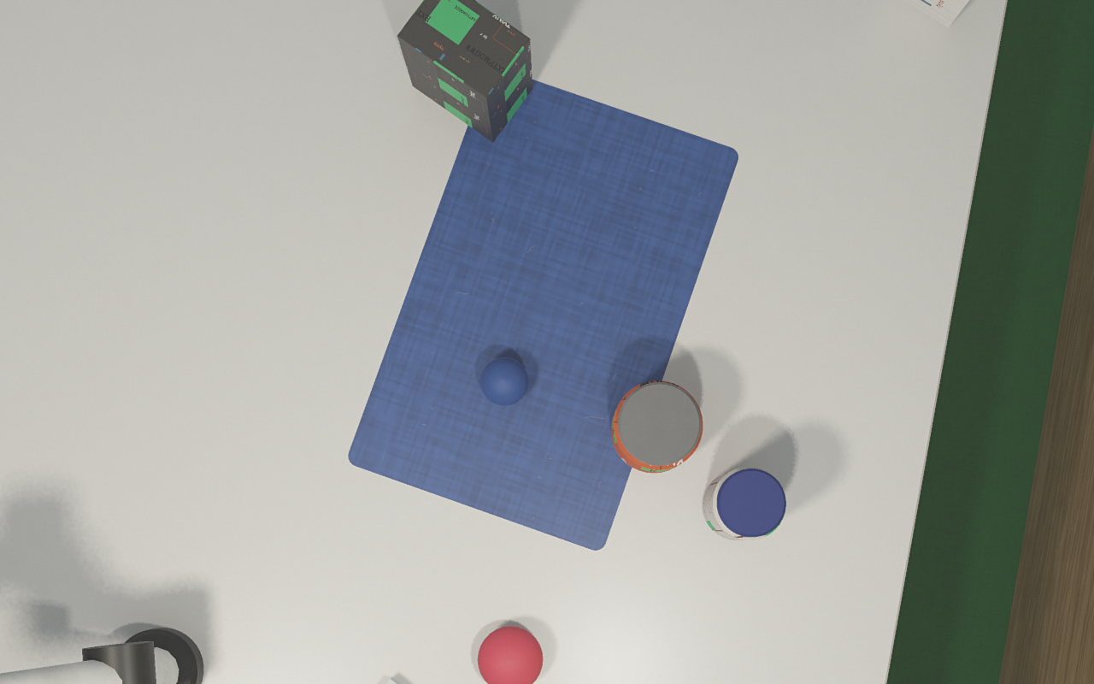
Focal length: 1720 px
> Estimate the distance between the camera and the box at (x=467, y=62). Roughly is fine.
5 ft
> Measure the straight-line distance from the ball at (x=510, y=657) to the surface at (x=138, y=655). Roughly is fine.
1 ft
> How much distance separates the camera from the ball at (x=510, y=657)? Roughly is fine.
5 ft
